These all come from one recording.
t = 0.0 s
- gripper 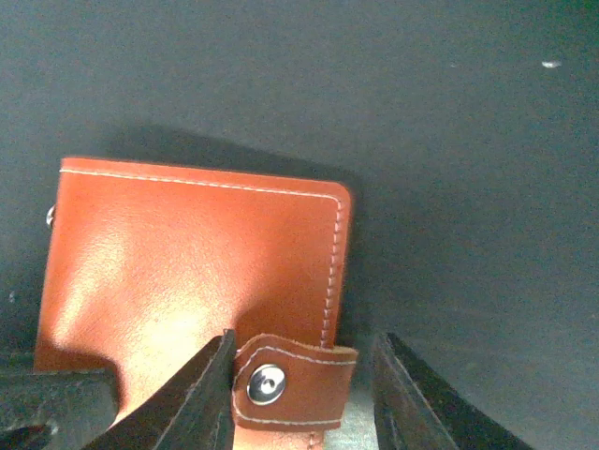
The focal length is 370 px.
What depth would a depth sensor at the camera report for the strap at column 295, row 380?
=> The strap at column 295, row 380 is at a depth of 9.1 centimeters.
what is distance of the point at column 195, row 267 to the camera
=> From the look of it, the point at column 195, row 267 is 9.7 centimeters from the camera.
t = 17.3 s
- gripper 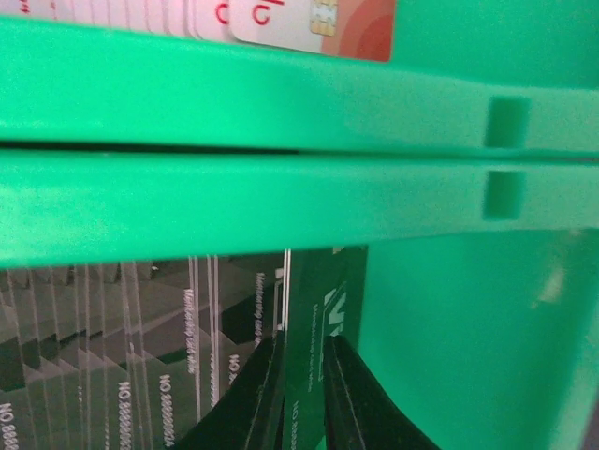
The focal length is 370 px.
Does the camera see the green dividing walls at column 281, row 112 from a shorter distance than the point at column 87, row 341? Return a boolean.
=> true
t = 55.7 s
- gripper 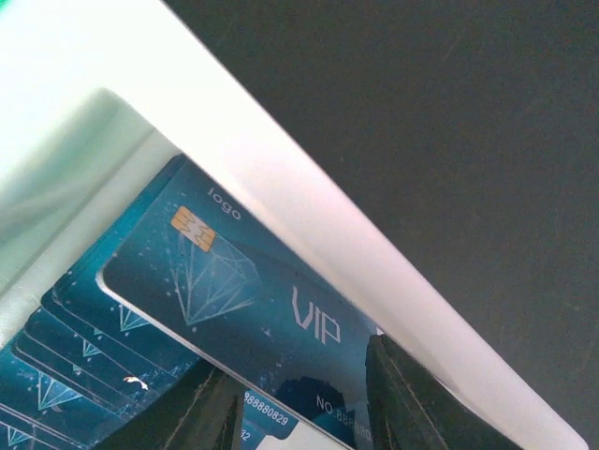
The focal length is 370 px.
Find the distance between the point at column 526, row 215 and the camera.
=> The image puts the point at column 526, row 215 at a depth of 16.3 centimeters.
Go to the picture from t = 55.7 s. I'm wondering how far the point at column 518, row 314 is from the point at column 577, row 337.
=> The 3D distance between the point at column 577, row 337 and the point at column 518, row 314 comes to 4.6 centimeters.
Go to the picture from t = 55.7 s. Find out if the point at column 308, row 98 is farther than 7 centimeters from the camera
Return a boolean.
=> true
